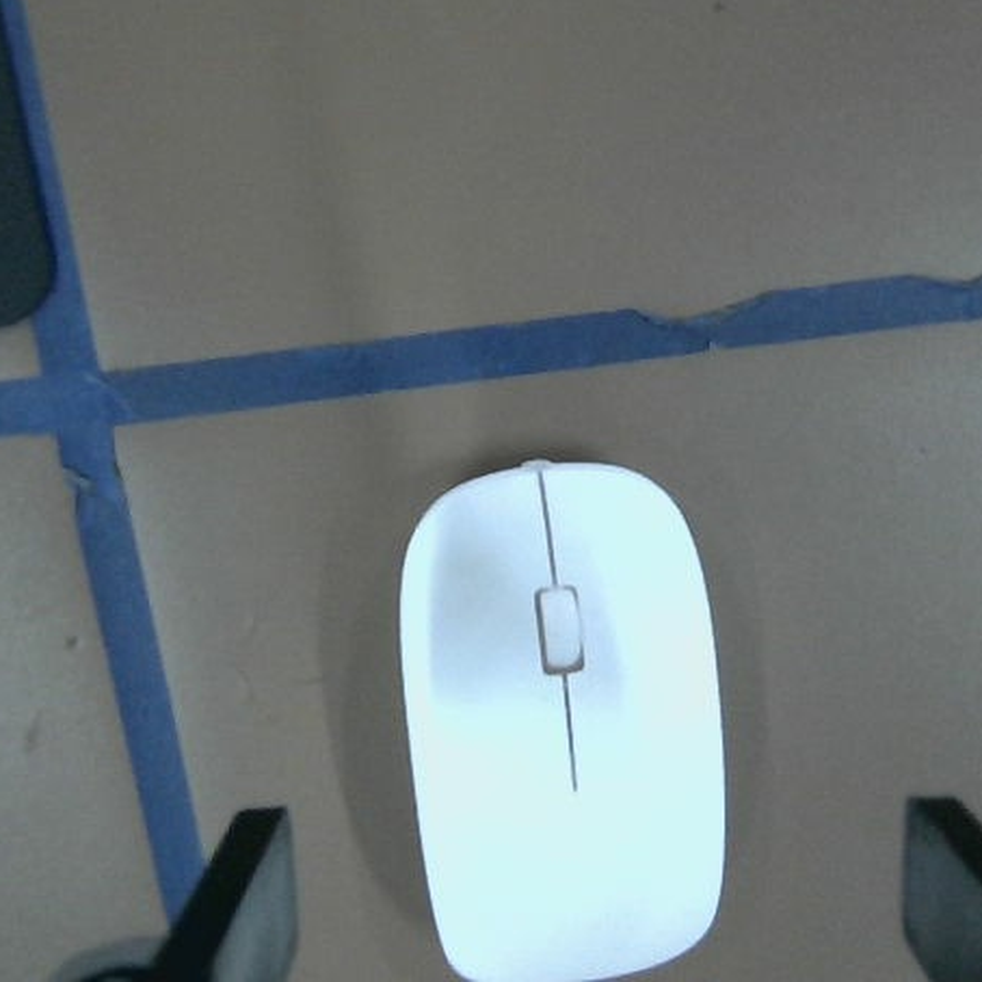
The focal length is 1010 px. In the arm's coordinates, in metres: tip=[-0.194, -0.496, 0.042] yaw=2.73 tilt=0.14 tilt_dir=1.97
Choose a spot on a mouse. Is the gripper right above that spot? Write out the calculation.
Mouse: at (552, 613)
Spot straight below the gripper: (570, 756)
Gap right in the image ≈ -0.002 m
Gap up in the image ≈ 0.027 m
Image right, in the arm's axes = (cos(yaw), sin(yaw)) = (cos(2.73), sin(2.73)) = (-0.916, 0.400)
Image up, in the arm's axes = (-sin(yaw), cos(yaw)) = (-0.400, -0.916)
Move = gap right × image right + gap up × image up = -0.002 × (-0.916, 0.400) + 0.027 × (-0.400, -0.916) = (-0.009, -0.026) m
Goal = tip + move = (-0.194, -0.496) + (-0.009, -0.026) = (-0.203, -0.522) m
Distance to move = √((-0.009)² + (-0.026)²) = 0.028 m
Lined up (within 0.02 m)? 0.028 ≥ 0.02, so no
